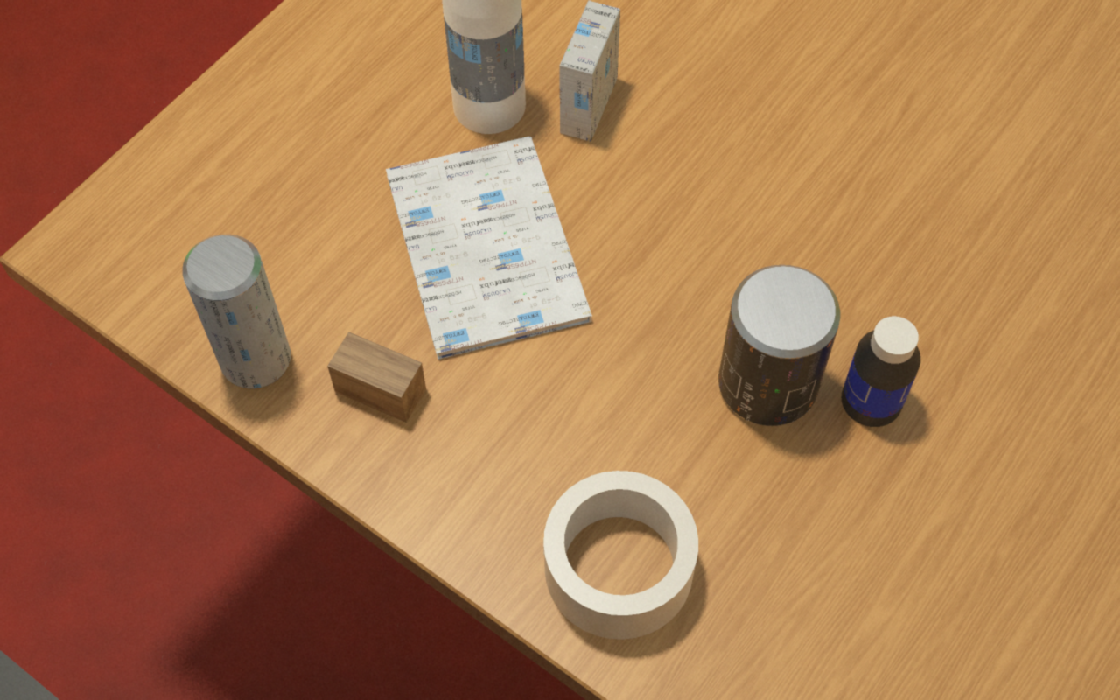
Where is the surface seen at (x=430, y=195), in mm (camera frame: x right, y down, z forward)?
(-102, -122, 1198)

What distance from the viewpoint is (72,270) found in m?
1.176

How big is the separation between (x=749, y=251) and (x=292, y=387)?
36.5 centimetres

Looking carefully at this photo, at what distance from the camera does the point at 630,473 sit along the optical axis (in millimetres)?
1037

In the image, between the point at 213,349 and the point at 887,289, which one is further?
the point at 887,289

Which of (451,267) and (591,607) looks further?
(451,267)

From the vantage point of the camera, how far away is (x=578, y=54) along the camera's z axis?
1.169 metres

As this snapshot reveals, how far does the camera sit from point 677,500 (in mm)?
1027

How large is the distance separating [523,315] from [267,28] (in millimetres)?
366

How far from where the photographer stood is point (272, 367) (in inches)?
43.56

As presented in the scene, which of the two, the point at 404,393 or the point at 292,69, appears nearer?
the point at 404,393

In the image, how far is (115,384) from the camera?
191.6 cm

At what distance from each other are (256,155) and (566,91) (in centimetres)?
25.8

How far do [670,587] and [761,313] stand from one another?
194 millimetres

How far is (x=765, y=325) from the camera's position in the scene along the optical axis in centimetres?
102.2

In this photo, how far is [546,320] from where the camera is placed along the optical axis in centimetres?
114.1

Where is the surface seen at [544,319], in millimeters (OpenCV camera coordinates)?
(-12, -23, 1141)
